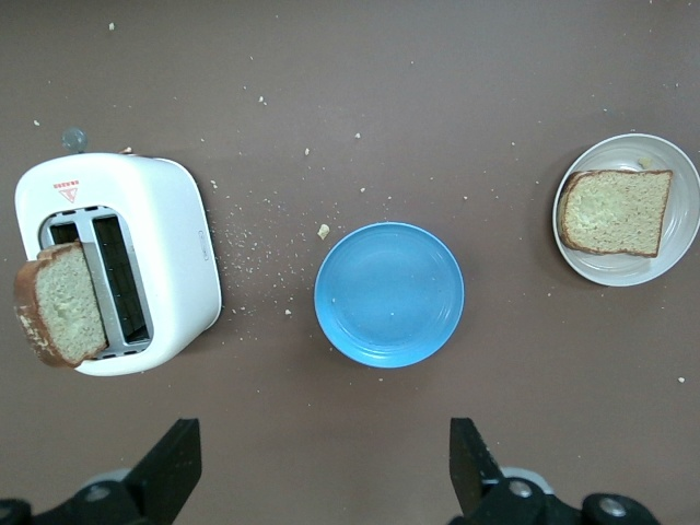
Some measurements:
To tow the toaster toward the nearer side edge of the picture, do you pull it left?
yes

Would swinging the camera right bring the toaster closer to the middle of the image?
no

